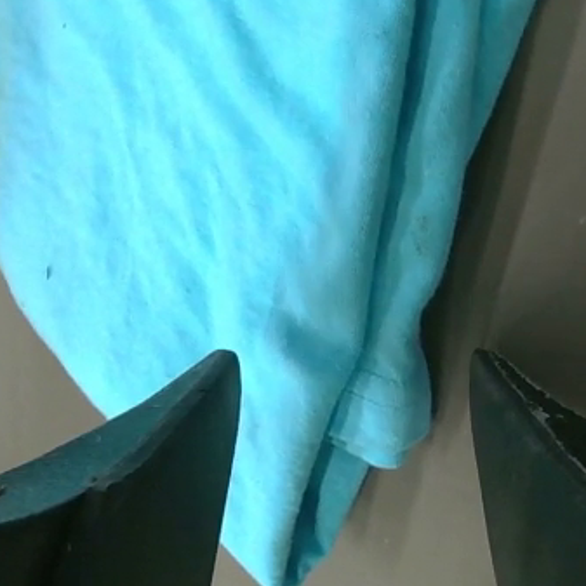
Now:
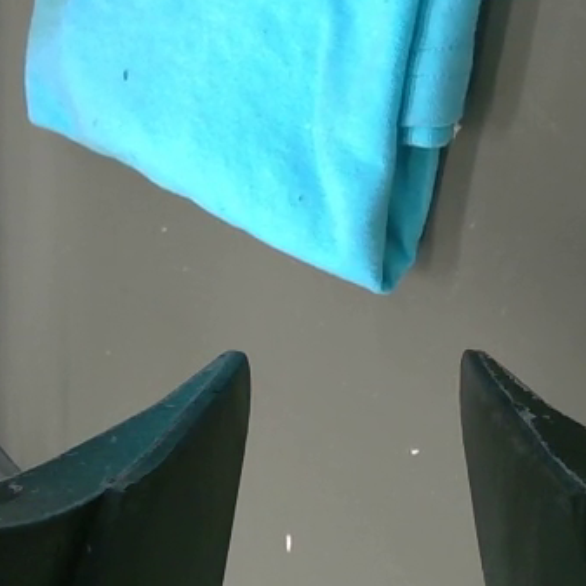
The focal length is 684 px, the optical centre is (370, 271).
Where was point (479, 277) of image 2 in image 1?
[401, 583]
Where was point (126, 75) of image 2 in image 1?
[48, 272]
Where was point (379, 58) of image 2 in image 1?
[293, 380]
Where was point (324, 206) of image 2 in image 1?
[235, 498]
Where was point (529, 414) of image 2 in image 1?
on the gripper
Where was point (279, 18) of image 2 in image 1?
[196, 281]
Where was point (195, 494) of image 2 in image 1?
on the gripper
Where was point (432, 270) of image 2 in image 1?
[355, 553]
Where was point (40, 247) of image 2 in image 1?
out of view
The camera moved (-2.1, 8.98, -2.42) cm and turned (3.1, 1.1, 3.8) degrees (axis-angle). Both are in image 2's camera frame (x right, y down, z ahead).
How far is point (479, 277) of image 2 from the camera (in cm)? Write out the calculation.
Match in image 1: (401, 583)
Lens distortion: small
Corrected for the turn = (401, 583) rotated by (-3.1, -1.1, -3.8) degrees = (411, 626)
Parallax in y = 626 − 277 = 349 px
Pixels from centre = 626 − 271 = 355 px
Depth = (focal length × move down − pixels from centre × move ahead) / parallax = (684 × 8.98 − 355 × (-2.42)) / 349 = (6142.32 − (-859.1)) / 349 = 7001.42 / 349 = 20.1 cm
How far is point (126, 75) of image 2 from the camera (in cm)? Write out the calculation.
Match in image 1: (48, 272)
Lens distortion: small
Corrected for the turn = (48, 272) rotated by (-3.1, -1.1, -3.8) degrees = (33, 331)
Parallax in y = 331 − 75 = 256 px
Pixels from centre = 331 − 271 = 60 px
Depth = (focal length × move down − pixels from centre × move ahead) / parallax = (684 × 8.98 − 60 × (-2.42)) / 256 = (6142.32 − (-145.2)) / 256 = 6287.52 / 256 = 24.6 cm
